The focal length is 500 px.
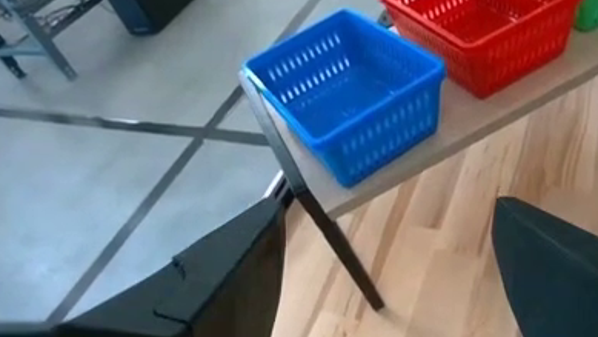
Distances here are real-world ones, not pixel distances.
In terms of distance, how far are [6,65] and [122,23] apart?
89.6cm

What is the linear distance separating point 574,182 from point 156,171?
2.038 meters

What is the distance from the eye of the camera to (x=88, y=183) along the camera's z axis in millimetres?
2417

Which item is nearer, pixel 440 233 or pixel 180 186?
pixel 440 233

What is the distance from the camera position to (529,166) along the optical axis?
1.684 ft

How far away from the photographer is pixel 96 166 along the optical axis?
250.9 centimetres

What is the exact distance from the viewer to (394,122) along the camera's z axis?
1.146 feet

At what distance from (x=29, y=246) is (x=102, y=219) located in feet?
1.062

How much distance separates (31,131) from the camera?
9.873 feet

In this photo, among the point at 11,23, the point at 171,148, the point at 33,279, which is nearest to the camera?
the point at 33,279

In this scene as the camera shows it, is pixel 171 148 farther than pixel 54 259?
Yes

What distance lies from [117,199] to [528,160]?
2.010m

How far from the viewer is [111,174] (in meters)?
2.406

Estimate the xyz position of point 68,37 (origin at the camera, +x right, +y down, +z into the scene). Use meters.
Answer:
(-1.721, -0.989, 3.866)

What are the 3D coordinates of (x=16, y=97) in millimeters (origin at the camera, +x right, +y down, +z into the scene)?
(-1837, -470, 3422)

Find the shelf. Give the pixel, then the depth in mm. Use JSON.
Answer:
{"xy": [551, 85], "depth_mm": 380}

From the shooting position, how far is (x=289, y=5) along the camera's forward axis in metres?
3.113

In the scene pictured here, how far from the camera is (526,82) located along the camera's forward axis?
391mm
